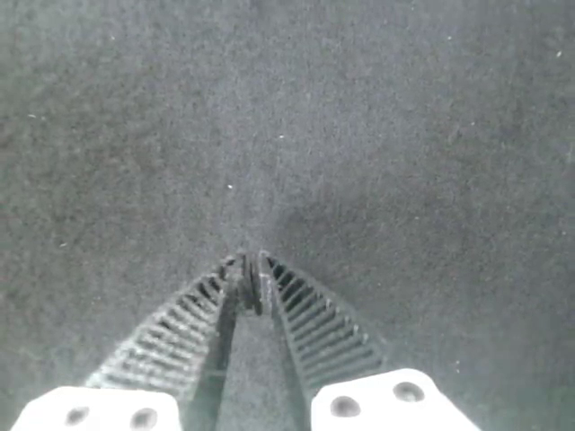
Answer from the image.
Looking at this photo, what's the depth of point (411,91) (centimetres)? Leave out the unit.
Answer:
13.7
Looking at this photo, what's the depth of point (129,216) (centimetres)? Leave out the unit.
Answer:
14.2
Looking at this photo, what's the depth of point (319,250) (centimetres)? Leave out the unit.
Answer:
14.2
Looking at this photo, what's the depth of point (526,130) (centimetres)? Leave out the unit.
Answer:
13.8
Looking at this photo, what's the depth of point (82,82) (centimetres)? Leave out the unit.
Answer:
13.8
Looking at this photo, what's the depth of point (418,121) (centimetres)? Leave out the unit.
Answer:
13.8
